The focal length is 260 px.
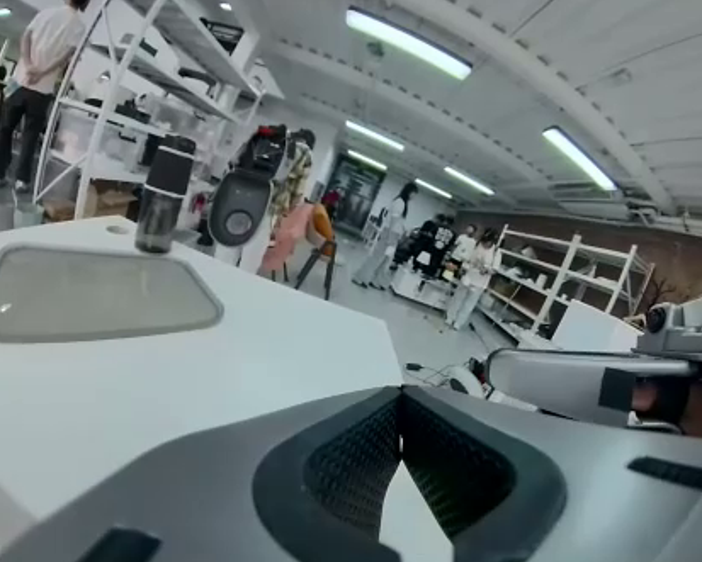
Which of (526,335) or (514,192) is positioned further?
(514,192)

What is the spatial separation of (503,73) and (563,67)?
0.637 m

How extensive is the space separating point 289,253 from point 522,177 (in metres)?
4.193

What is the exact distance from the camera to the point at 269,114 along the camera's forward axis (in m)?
4.919

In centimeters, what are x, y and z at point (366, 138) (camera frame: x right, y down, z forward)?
(22.8, -281.9, 463.3)

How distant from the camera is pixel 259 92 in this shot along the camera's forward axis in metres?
2.618

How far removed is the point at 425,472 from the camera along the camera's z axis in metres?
0.091

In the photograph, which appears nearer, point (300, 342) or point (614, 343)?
point (300, 342)

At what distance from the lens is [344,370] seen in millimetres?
429

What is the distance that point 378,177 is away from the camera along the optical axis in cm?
495.7

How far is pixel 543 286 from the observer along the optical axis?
3.391 meters

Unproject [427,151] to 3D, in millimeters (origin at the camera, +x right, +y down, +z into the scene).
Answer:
(1441, -2543, 4487)

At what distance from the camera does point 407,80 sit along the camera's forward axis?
9.137 feet

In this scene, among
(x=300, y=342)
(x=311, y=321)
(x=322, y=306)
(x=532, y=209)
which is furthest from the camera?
(x=532, y=209)

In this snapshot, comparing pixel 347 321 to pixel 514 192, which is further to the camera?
pixel 514 192

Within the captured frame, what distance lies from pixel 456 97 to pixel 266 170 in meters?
2.769

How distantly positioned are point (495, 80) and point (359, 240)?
3817mm

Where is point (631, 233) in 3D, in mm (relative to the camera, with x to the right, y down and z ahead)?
(3985, -605, 2323)

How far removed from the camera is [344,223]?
5.235m

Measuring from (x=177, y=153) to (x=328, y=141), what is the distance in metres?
5.323

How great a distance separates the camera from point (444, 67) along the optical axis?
171.5 cm

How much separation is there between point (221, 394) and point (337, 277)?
133.60 inches

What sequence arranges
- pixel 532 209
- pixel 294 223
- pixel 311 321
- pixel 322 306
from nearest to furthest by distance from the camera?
pixel 311 321 < pixel 322 306 < pixel 294 223 < pixel 532 209
